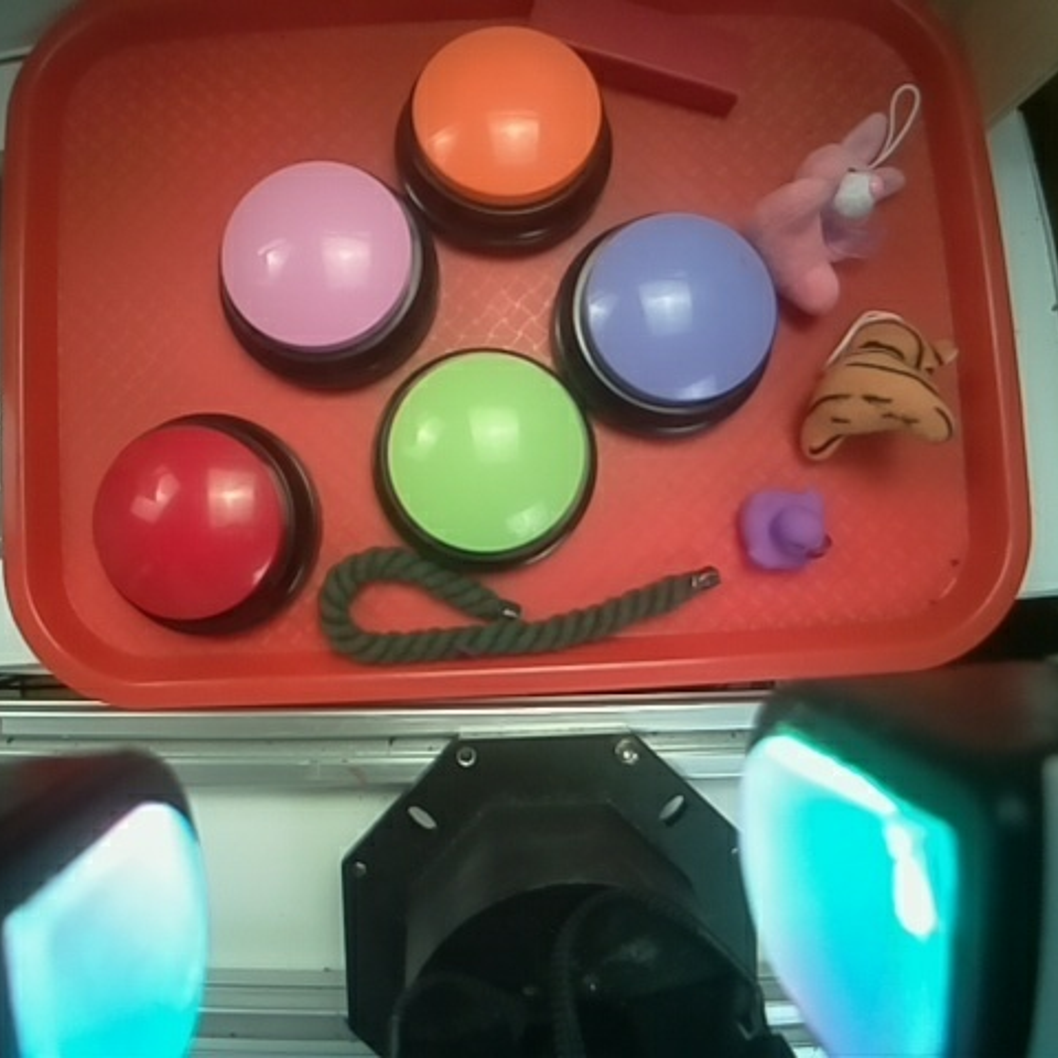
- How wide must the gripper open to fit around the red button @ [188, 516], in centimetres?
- approx. 7.2 cm
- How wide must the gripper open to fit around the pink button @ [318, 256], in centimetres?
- approx. 7.4 cm
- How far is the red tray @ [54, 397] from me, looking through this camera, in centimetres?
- approx. 29.0 cm
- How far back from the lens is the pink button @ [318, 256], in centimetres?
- approx. 26.4 cm
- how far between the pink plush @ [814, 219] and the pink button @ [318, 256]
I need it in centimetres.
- approx. 18.7 cm
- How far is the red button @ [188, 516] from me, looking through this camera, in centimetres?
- approx. 25.9 cm
